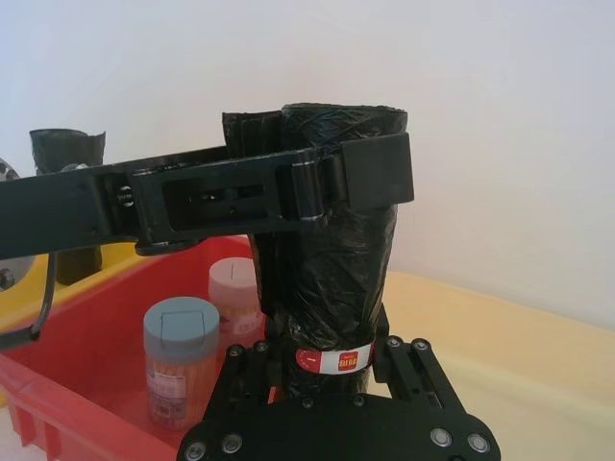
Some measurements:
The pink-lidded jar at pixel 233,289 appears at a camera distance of 30.8 cm.
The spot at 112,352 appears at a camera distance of 32.2 cm.
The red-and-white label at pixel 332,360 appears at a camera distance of 13.3 cm.
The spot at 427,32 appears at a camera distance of 35.8 cm.
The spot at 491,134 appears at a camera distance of 36.6 cm.
